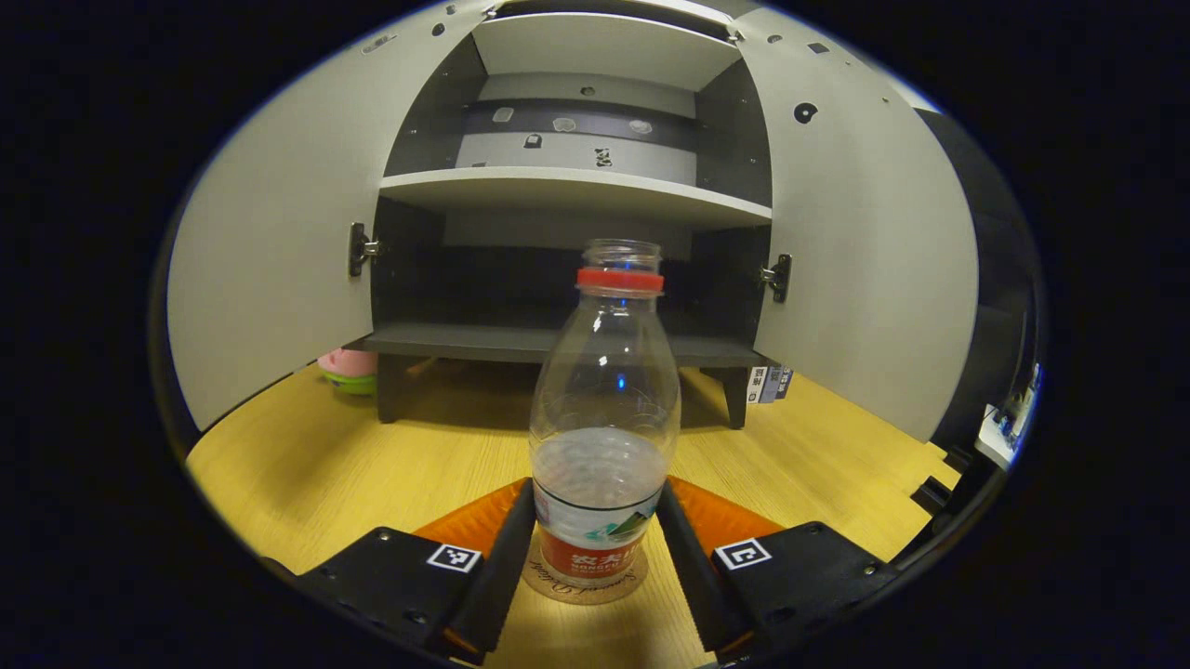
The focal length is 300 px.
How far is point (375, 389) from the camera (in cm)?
35.0
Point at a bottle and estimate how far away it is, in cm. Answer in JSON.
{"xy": [605, 419], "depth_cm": 9.6}
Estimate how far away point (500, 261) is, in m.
0.51
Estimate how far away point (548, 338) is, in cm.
33.4
